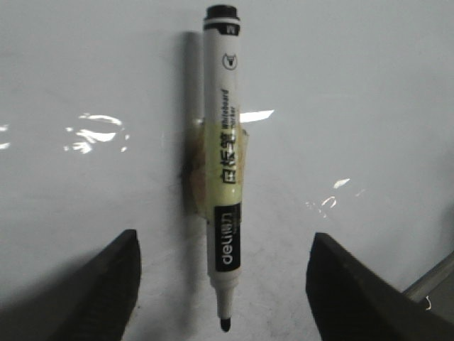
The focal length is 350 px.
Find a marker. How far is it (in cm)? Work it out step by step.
Pixel: (224, 150)
Edge pixels: (206, 168), (242, 168)
Size in the image = 242 - 206 = 36 px
Physical size ≈ 1.5 cm
Distance = focal length × physical size / size in the image = 350 × 1.5 / 36 = 14.6 cm
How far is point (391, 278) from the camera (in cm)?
28.2
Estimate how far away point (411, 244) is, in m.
0.30
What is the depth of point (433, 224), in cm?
32.1
